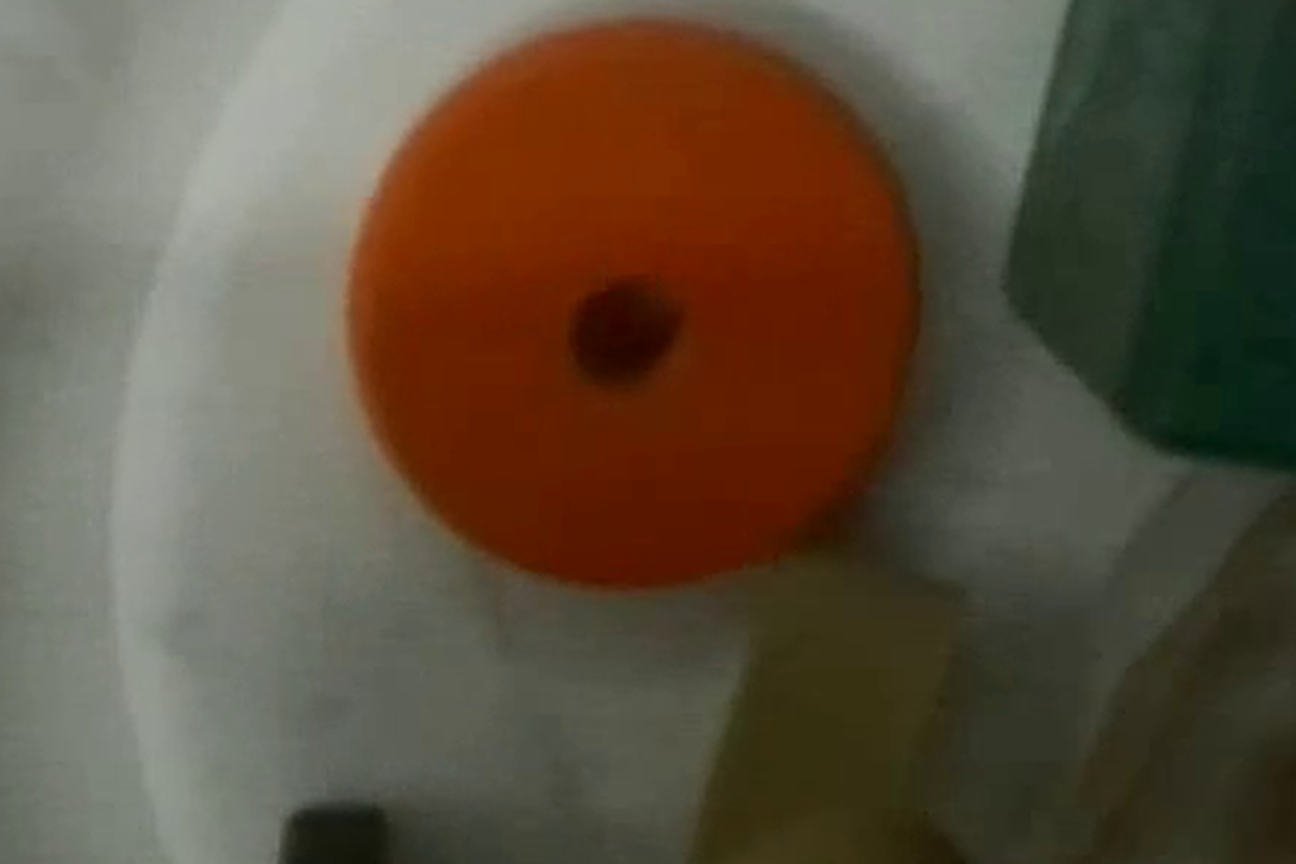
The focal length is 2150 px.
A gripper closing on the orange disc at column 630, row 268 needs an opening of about 4 cm.
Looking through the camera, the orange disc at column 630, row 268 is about 14 cm away.
